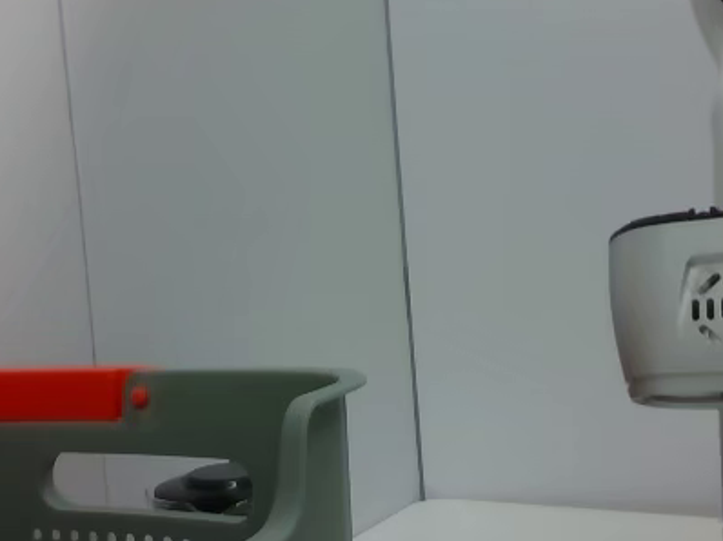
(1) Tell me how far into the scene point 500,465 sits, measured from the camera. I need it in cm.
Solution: ~92.8 centimetres
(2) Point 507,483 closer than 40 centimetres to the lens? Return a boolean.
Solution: false
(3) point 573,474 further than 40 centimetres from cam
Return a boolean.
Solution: true
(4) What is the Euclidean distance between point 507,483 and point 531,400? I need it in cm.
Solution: ~7.6 centimetres
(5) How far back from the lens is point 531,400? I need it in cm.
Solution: ~90.9 centimetres
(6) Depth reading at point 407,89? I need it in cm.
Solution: ~92.3 centimetres
